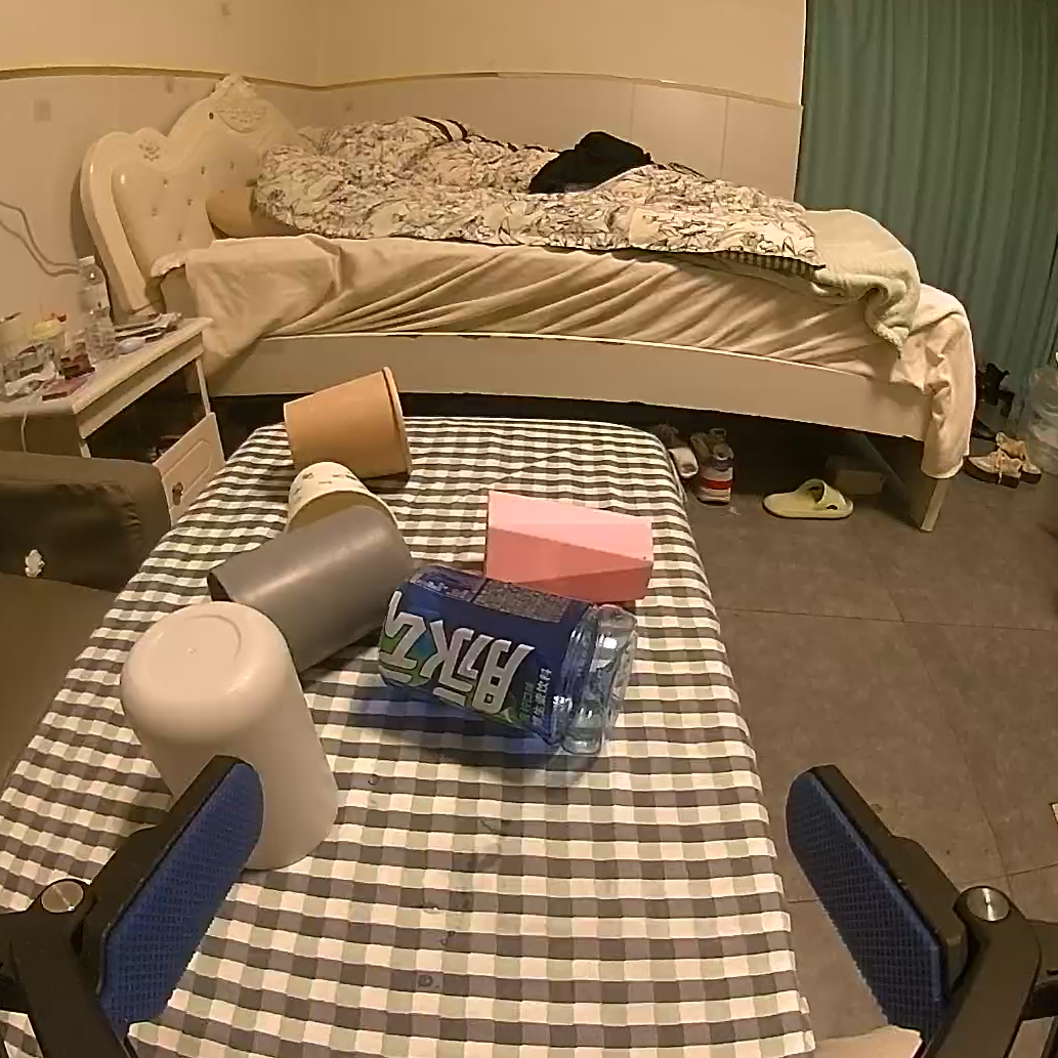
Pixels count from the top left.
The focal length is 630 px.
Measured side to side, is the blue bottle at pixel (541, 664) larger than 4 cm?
Yep

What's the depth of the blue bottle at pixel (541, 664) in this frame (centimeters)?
Looks like 26.2 cm.

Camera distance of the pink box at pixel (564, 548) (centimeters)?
It's about 34.8 cm away.

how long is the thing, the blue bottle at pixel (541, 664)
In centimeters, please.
I make the blue bottle at pixel (541, 664) about 11.3 cm.

